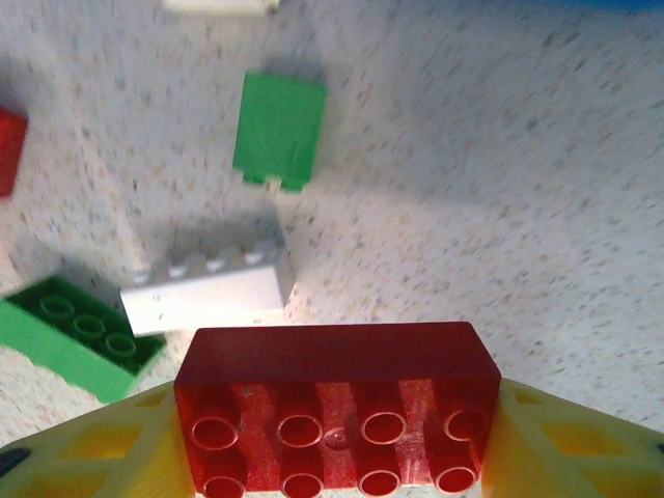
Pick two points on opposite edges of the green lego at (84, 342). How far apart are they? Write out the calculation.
Real span ≈ 6.2 cm
Edge pixels: (6, 298), (141, 374)
Span in the image = √((141 - 6)² + (374 - 298)²) = 155 px
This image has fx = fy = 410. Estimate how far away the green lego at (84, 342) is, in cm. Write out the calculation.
Distance from the camera = focal length × real span / span in the image = 410 × 6.2 / 155 = 16.4 cm
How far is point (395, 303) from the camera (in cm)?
18.9
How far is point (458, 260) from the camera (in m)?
0.183
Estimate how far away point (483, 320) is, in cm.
19.0
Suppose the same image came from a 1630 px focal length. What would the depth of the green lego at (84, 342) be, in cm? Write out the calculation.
Distance from the camera = focal length × real span / span in the image = 1630 × 6.2 / 155 = 65.2 cm
